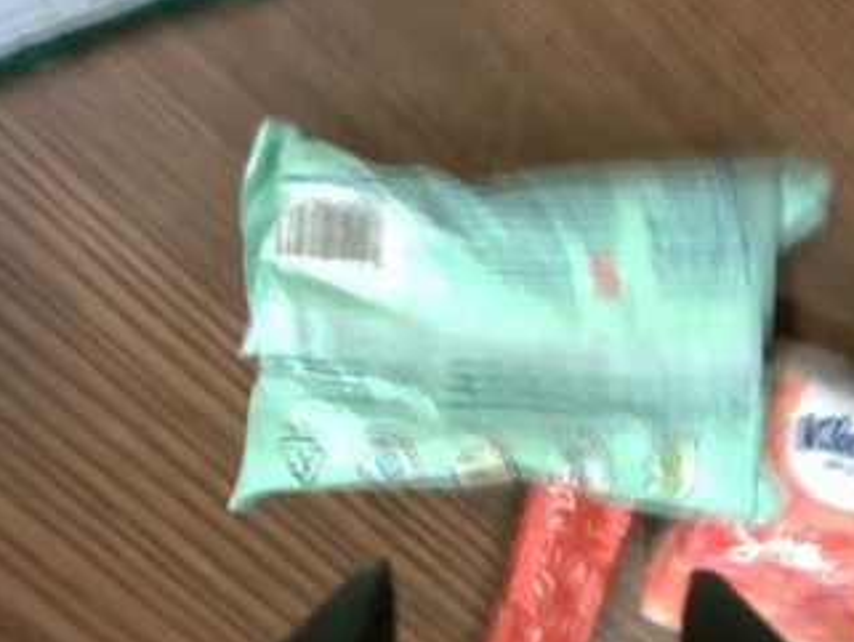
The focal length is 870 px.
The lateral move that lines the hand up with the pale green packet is 0.5 centimeters left.
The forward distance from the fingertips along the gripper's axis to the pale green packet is 8.2 centimeters.
